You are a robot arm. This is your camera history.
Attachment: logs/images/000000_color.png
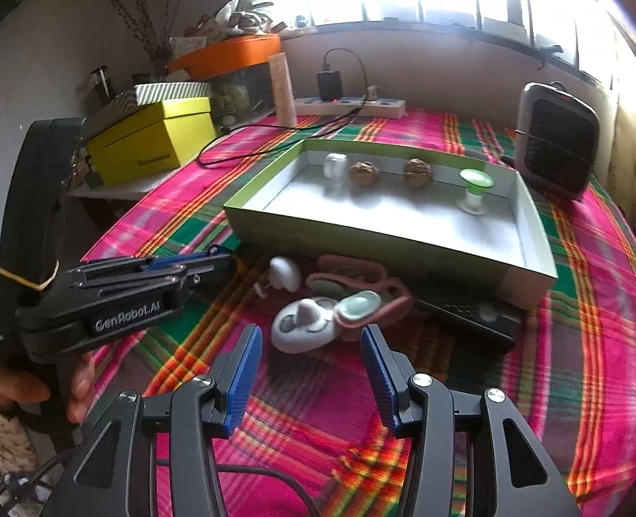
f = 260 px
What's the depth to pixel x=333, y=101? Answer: 46.7 cm
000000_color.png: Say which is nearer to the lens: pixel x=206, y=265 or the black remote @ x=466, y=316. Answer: the black remote @ x=466, y=316
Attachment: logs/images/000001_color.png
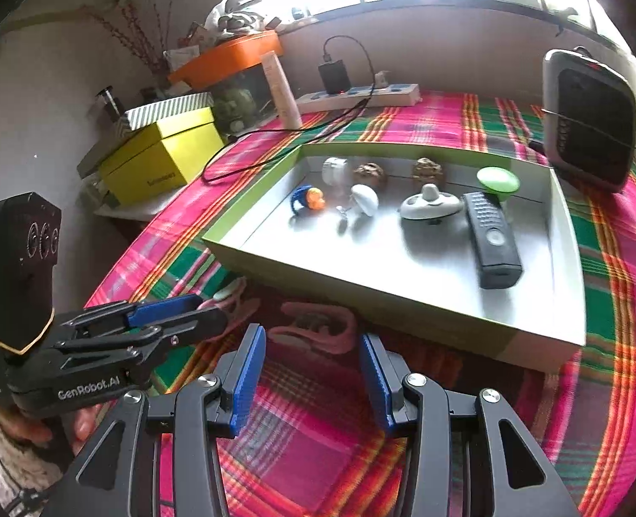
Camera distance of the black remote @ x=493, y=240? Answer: 12.2 cm
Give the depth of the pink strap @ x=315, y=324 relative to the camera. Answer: 14.3 cm
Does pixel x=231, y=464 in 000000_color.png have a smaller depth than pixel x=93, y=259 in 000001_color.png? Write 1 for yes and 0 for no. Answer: 1
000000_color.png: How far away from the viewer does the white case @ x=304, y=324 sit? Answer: 13.0 cm
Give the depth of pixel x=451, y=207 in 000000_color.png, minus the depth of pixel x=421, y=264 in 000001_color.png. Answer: 5.8 cm
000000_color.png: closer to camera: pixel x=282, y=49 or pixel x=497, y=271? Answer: pixel x=497, y=271
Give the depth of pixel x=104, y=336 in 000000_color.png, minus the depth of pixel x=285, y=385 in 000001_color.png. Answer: -6.0 cm
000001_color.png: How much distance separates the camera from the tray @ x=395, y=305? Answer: 11.2 cm
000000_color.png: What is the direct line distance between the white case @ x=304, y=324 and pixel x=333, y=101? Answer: 49.5 cm
